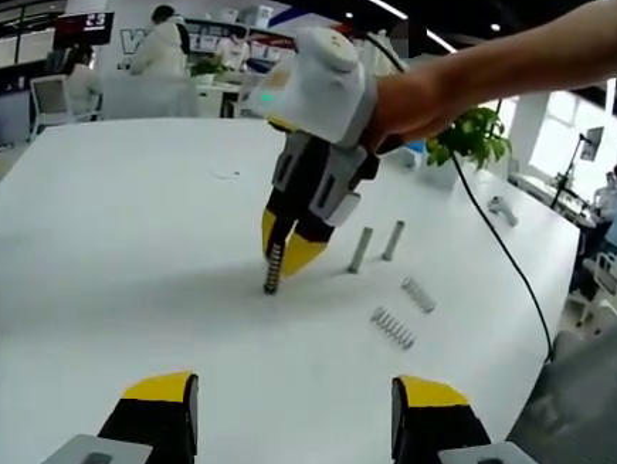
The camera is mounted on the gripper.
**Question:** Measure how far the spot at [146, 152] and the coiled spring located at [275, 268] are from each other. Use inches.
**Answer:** Around 20.0 inches.

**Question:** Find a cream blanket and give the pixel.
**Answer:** Not in frame.

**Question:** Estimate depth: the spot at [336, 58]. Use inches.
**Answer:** Around 6.2 inches.

